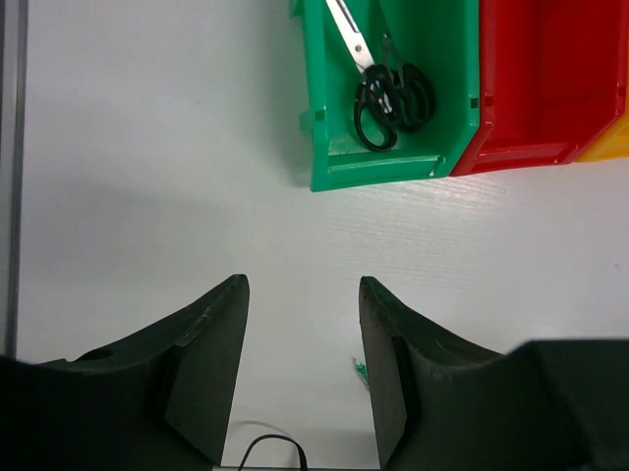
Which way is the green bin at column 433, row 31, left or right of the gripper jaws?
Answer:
Right, I think.
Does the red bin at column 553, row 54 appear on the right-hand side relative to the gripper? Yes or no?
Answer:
Yes.
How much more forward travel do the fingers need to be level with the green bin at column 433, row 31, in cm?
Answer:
23.4 cm more.
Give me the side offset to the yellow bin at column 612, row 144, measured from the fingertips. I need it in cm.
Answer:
Maybe 26.1 cm right.
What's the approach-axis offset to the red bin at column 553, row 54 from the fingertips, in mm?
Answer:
253 mm along the approach axis.
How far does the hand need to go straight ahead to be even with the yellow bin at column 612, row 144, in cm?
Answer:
Approx. 18.9 cm.
